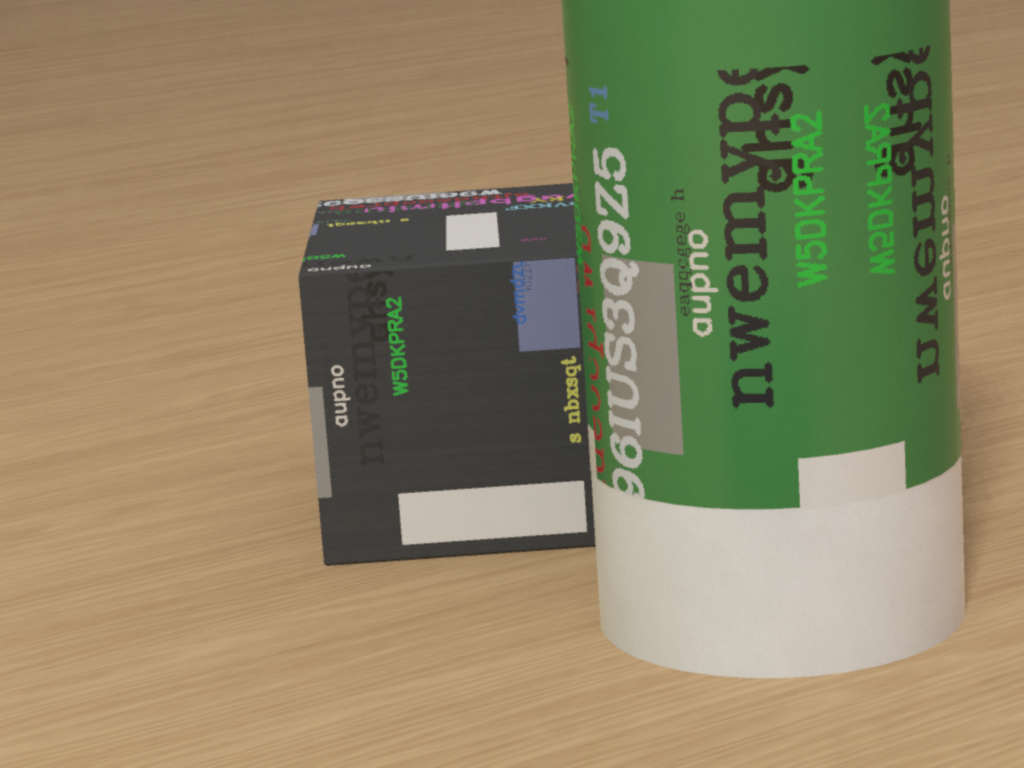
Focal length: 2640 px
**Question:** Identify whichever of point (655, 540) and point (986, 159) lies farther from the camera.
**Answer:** Point (986, 159), it's more distant.

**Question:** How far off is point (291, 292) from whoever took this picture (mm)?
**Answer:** Close to 1035 millimeters.

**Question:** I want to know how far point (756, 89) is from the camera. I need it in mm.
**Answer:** 563 millimeters.

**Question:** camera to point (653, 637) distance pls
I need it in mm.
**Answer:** Maybe 608 millimeters.

